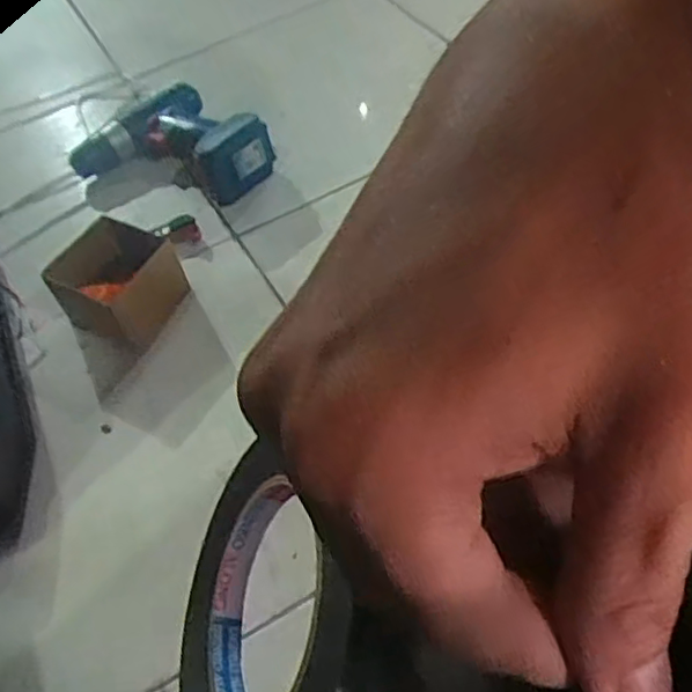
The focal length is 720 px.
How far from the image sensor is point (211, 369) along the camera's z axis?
0.72 m

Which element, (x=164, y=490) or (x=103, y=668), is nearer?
(x=103, y=668)

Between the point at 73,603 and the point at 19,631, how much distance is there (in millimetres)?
42

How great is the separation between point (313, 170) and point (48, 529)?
0.82m

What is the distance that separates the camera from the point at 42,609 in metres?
0.56

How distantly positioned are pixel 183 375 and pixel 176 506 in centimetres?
14.3

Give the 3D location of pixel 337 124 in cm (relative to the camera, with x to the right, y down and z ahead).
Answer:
(-1.4, -35.4, 115.4)

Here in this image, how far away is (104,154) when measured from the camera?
0.86 metres

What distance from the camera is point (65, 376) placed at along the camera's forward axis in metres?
0.69

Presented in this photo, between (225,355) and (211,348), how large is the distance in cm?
3.6

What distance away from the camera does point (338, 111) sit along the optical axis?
112.6cm

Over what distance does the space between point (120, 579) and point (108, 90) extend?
72.8cm

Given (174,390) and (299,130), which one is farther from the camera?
(299,130)

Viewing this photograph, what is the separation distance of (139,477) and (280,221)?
1.107 ft

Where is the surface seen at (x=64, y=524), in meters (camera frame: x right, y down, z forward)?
(-0.232, 0.147, 0.596)

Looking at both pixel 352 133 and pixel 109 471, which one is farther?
pixel 352 133

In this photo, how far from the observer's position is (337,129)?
3.827 ft

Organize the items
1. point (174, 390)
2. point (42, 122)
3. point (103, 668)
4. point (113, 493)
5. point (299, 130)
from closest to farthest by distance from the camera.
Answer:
1. point (103, 668)
2. point (113, 493)
3. point (174, 390)
4. point (42, 122)
5. point (299, 130)

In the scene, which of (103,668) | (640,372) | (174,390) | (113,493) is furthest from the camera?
(174,390)

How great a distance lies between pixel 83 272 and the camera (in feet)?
2.38

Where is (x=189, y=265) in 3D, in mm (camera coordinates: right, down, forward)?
(-163, -84, 754)

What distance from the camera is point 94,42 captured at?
1.10 m

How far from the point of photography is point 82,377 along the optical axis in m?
0.69
